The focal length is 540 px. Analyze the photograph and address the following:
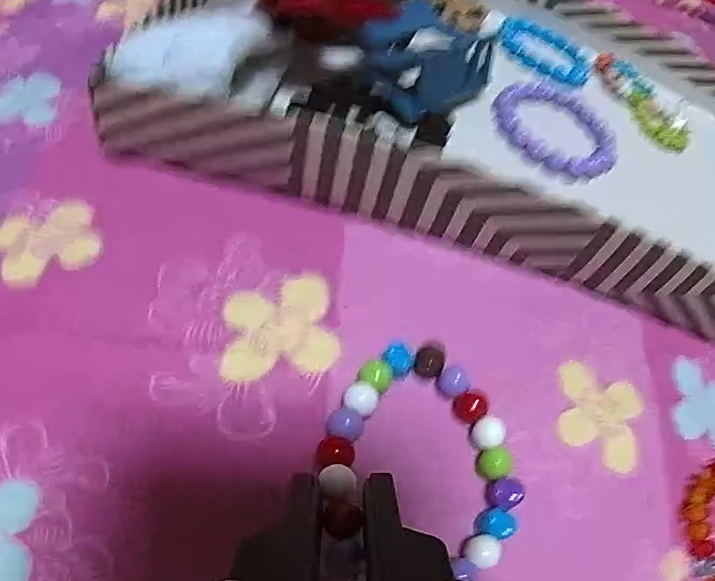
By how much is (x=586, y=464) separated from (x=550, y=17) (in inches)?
11.43

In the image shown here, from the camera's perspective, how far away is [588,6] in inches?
11.78

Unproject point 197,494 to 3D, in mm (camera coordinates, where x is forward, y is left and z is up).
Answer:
(128, 42, -52)

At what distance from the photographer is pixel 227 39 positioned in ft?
0.543

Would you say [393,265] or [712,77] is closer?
[393,265]

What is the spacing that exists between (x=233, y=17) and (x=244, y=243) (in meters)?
0.084

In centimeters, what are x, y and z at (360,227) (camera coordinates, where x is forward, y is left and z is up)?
(19.0, -0.1, 2.2)

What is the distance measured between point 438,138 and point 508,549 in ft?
0.511

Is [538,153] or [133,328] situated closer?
[133,328]

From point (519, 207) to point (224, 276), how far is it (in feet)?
0.317

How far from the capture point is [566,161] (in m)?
0.225

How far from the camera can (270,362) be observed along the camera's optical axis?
6.06 inches

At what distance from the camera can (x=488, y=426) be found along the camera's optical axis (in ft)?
0.486

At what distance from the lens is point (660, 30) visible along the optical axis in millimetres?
415

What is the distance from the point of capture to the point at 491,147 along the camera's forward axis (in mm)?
226

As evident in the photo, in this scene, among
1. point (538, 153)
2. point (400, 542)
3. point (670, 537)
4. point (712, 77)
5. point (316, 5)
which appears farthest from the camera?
point (712, 77)

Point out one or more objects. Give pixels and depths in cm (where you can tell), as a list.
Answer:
- multicoloured bead bracelet (481, 439)
- striped box (432, 201): 17.6 cm

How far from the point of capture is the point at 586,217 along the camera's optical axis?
0.162 meters
